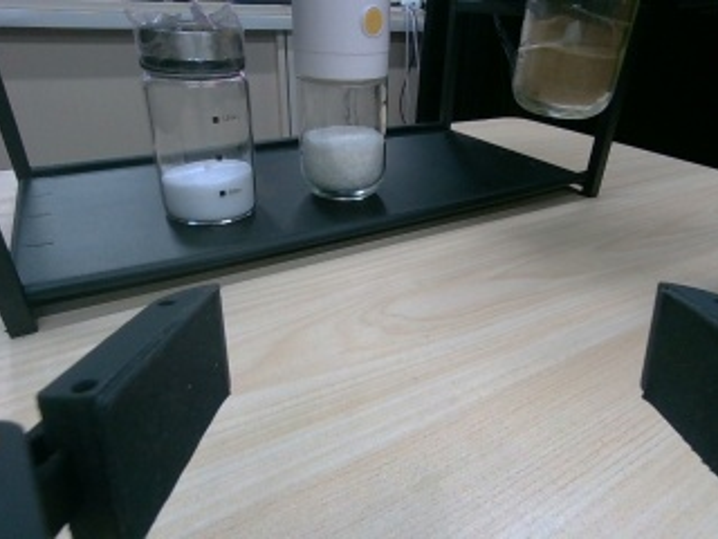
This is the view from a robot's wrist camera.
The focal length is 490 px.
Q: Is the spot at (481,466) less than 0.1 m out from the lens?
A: No.
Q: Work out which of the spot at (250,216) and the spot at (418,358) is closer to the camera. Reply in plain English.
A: The spot at (418,358) is closer.
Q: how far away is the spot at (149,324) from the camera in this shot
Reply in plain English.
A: That's 0.081 m.
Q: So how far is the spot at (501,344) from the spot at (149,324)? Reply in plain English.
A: It's about 0.166 m.
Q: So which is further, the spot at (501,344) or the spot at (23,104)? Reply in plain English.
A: The spot at (23,104) is more distant.
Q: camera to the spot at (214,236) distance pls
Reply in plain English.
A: That's 0.288 m.
